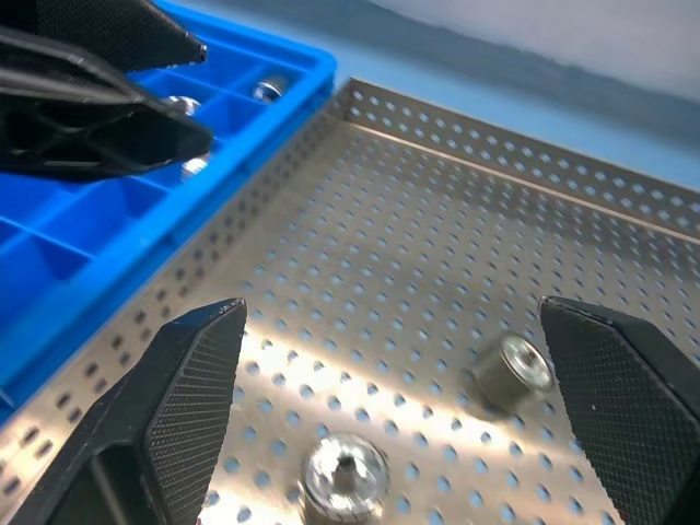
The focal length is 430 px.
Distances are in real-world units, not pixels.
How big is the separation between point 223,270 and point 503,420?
18.4cm

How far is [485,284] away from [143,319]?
0.707ft

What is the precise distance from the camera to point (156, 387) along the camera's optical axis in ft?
0.21

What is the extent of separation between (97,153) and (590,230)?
0.37 m

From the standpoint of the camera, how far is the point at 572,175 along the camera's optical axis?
372 millimetres

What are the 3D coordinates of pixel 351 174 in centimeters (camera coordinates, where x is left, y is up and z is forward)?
(-0.6, 7.3, 36.1)

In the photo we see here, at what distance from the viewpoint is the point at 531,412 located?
0.24 m

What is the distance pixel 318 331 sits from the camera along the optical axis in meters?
0.25

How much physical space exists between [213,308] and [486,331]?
0.718ft

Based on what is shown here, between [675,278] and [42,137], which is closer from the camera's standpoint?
[42,137]

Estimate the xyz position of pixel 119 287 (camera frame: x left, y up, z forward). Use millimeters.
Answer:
(107, -12, 203)

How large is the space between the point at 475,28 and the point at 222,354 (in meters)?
0.64

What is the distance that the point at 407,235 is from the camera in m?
0.33

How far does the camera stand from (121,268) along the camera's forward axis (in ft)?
0.65

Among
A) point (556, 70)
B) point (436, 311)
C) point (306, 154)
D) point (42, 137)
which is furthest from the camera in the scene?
point (556, 70)

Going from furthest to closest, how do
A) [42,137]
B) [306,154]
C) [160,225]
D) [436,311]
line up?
[306,154] → [436,311] → [160,225] → [42,137]

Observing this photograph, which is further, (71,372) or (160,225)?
(160,225)

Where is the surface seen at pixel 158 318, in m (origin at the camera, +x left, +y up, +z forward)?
(0.095, -0.029, 0.219)

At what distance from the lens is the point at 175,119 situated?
0.336 ft

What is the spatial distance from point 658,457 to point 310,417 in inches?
6.79

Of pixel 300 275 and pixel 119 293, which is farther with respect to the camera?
pixel 300 275

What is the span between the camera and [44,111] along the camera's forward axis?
0.289 ft

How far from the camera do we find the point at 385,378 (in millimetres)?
238
